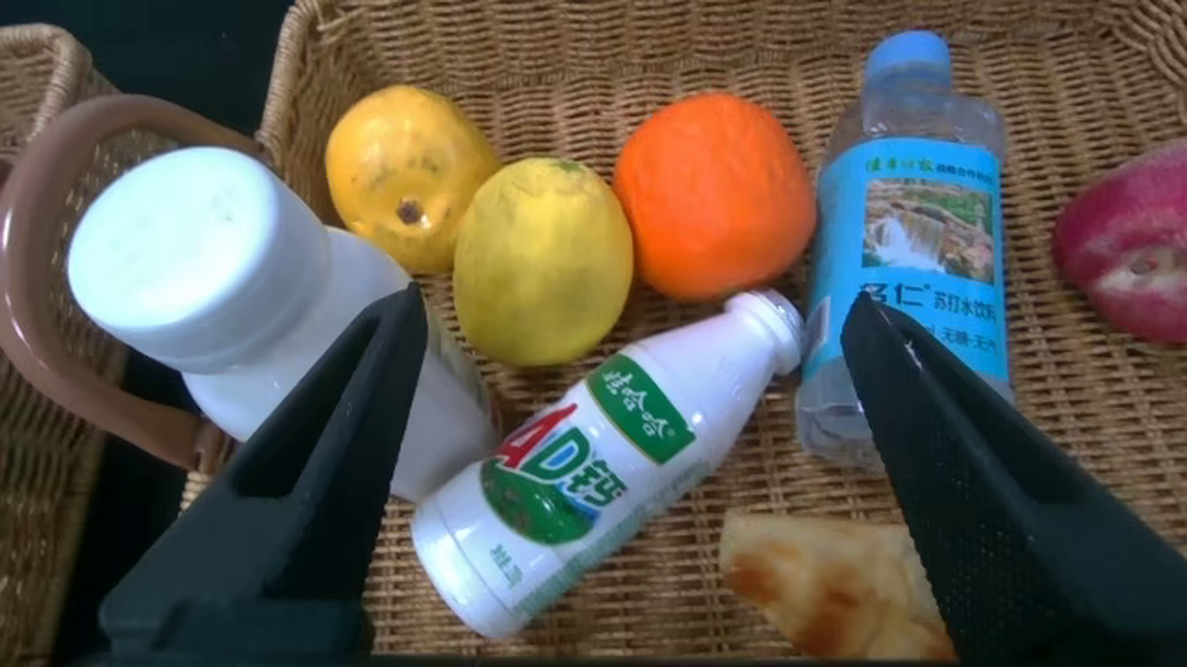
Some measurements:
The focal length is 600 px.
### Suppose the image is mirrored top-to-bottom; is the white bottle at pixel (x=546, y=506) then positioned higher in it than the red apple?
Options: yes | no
yes

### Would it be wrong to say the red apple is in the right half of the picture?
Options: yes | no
no

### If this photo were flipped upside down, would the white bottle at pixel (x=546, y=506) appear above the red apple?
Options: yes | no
yes

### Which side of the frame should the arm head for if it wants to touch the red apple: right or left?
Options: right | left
right

